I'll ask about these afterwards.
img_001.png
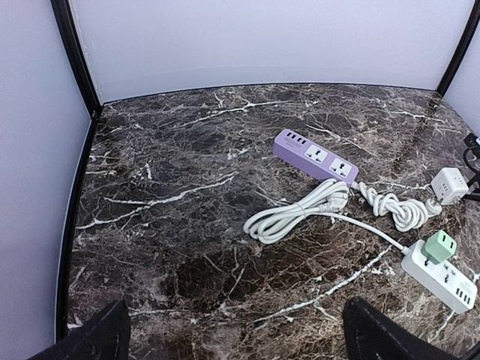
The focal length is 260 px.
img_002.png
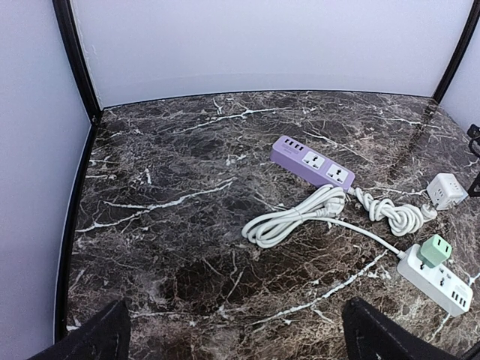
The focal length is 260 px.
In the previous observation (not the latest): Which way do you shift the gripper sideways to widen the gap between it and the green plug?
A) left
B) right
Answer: A) left
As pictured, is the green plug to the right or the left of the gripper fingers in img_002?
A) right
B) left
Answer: A) right
